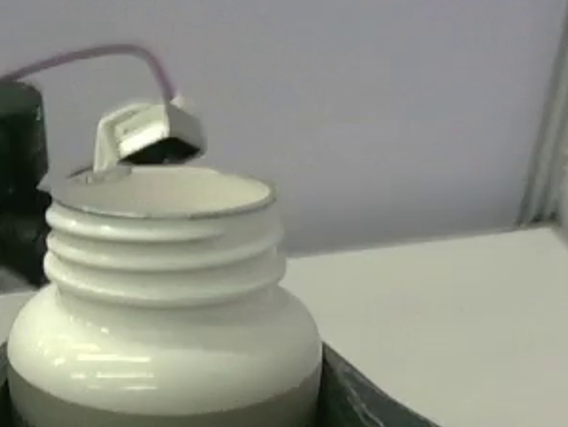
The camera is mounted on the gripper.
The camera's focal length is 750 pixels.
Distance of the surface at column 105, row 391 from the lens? 9 cm.
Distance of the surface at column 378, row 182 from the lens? 99 cm.
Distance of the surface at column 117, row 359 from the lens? 10 cm.
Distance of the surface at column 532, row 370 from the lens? 77 cm.
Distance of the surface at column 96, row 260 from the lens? 10 cm.
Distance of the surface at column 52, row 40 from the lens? 79 cm.
